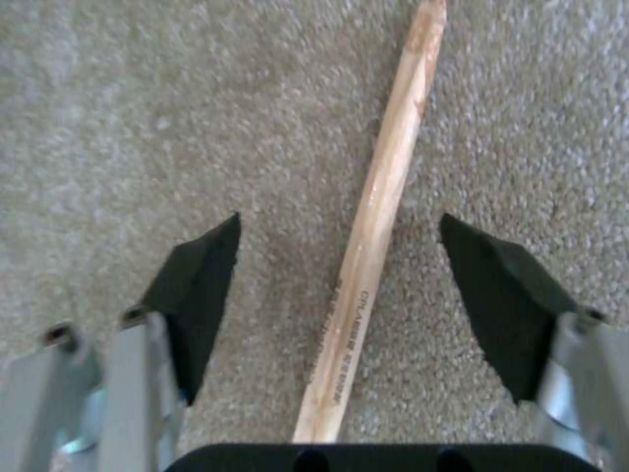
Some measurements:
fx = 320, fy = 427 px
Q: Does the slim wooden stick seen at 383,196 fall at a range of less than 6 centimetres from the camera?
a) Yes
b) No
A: b)
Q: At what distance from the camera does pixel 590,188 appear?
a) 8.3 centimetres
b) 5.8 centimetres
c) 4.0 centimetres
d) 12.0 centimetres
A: d)
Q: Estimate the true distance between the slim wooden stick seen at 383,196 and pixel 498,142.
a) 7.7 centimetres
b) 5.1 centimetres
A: b)
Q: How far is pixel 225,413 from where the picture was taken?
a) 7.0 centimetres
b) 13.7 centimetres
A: b)
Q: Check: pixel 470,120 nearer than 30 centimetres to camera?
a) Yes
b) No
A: a)
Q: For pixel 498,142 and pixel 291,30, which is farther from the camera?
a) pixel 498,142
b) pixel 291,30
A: b)
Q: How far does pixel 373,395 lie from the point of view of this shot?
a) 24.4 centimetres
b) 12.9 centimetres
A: b)
